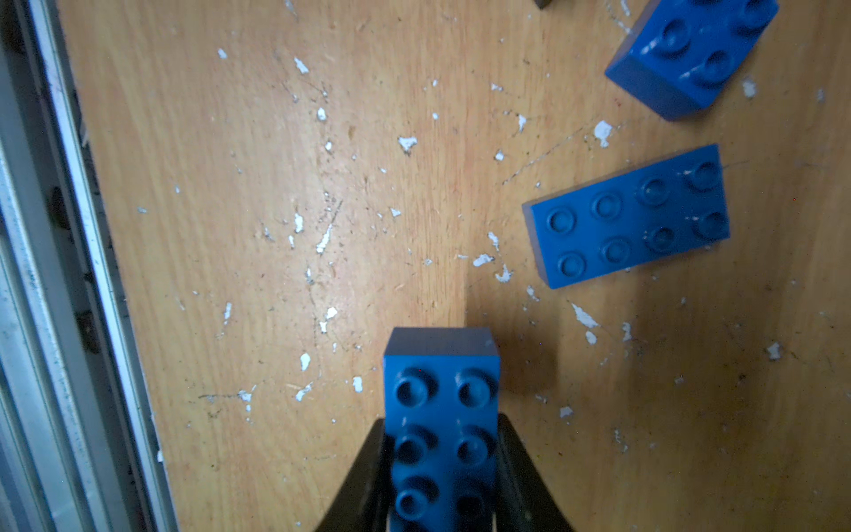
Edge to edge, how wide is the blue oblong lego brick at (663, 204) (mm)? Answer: 31mm
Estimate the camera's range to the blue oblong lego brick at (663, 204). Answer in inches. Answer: 4.1in
